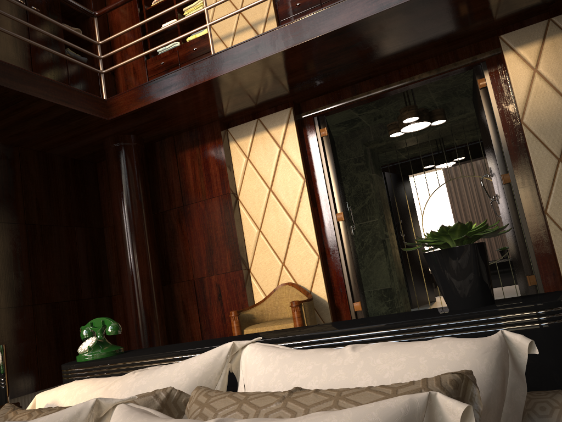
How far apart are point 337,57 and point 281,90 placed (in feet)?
1.74

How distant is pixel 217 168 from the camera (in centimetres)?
391

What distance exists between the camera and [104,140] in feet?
12.9

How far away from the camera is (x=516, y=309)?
40.0 inches

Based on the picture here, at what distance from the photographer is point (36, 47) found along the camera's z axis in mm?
3899

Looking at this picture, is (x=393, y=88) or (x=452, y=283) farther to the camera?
(x=393, y=88)

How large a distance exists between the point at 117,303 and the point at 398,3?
10.7 feet

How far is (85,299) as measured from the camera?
4022 mm

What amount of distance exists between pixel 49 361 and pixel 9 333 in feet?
1.25

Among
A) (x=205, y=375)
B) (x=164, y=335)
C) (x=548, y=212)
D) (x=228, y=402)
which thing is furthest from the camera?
(x=164, y=335)

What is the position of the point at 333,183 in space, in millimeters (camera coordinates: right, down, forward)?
(408, -214, 3751)

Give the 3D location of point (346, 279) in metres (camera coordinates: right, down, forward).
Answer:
(0.49, 0.51, 3.63)

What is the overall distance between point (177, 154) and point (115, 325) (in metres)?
2.63

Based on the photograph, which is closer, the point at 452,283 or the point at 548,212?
the point at 452,283

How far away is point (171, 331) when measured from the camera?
3976mm

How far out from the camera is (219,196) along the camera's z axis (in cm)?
387

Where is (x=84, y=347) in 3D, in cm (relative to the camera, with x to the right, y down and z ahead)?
(-65, 45, 160)

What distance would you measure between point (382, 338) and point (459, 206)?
4201 mm

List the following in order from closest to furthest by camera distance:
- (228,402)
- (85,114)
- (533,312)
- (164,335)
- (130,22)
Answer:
(228,402) → (533,312) → (85,114) → (164,335) → (130,22)

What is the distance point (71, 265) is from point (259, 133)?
1866 millimetres

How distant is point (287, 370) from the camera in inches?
37.4

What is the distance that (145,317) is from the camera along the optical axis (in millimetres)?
3673

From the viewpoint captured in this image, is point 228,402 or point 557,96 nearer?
point 228,402
